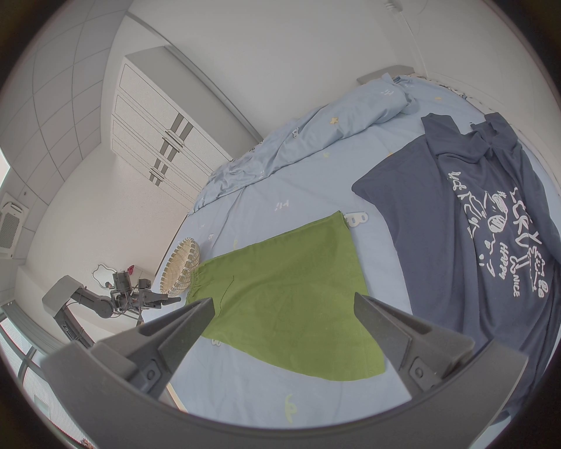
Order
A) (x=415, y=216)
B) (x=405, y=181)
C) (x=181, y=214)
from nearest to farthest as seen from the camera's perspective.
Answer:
1. (x=415, y=216)
2. (x=405, y=181)
3. (x=181, y=214)

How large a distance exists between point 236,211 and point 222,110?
4.391 ft

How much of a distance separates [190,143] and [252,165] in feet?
3.360

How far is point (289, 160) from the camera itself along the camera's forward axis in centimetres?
57.3

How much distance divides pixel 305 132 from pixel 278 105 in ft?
3.503

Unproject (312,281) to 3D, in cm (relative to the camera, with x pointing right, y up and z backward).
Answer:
(5.6, -9.8, -25.0)

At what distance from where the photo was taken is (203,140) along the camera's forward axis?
1.177m

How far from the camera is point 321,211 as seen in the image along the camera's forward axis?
343 mm

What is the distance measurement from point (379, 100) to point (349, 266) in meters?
0.539

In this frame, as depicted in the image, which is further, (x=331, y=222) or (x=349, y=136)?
(x=349, y=136)

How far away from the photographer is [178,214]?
236.4 centimetres

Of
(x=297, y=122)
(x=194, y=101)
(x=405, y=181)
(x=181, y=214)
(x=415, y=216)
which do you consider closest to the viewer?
(x=415, y=216)

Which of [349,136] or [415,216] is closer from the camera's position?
[415,216]

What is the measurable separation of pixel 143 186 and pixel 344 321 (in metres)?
2.991

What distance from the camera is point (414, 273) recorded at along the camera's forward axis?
0.159 meters

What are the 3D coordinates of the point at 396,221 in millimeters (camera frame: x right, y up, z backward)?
(188, 6, -207)

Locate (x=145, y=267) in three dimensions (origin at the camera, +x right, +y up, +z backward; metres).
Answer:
(-2.945, -0.926, -2.579)

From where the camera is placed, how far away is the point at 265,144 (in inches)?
30.27

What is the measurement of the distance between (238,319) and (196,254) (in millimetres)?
377

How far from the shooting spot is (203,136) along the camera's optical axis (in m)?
1.140

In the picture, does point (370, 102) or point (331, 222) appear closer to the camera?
point (331, 222)

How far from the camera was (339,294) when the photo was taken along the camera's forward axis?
21.1 cm

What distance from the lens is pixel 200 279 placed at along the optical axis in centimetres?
44.5
